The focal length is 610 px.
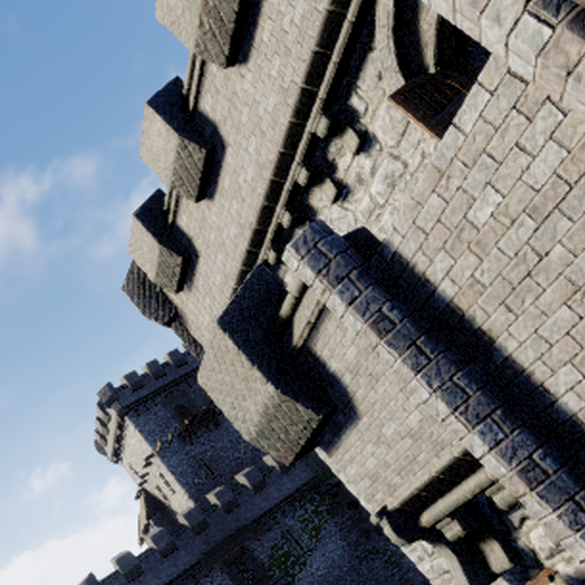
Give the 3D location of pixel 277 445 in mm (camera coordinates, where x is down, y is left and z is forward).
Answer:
(2047, 215, 7962)

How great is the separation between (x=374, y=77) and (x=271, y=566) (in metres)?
40.1

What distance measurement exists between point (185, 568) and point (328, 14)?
3930 cm

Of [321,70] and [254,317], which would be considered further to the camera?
[321,70]

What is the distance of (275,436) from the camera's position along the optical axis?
7852mm

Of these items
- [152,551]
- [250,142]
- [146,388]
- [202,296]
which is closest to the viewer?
[250,142]

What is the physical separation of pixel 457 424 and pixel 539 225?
1.91 metres

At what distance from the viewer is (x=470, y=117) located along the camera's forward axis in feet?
18.4

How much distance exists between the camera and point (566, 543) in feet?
18.4

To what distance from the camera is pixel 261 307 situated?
806 cm

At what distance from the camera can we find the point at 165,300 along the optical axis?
54.6ft

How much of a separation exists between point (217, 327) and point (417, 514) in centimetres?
332

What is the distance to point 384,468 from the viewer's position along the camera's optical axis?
719 centimetres

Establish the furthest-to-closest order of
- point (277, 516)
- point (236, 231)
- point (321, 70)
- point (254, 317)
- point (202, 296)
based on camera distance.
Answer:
point (277, 516) → point (202, 296) → point (236, 231) → point (321, 70) → point (254, 317)

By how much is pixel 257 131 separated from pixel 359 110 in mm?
2096

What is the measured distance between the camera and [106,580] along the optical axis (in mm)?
38316

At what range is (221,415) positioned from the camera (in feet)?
187

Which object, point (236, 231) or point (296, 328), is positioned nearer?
point (296, 328)

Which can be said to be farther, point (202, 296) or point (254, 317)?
point (202, 296)

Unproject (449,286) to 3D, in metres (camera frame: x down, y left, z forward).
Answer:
(0.00, -1.46, 6.28)

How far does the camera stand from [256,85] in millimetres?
11629

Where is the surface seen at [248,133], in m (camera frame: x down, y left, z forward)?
(-2.86, 0.91, 12.18)

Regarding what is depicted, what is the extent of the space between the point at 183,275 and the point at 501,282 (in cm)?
1056
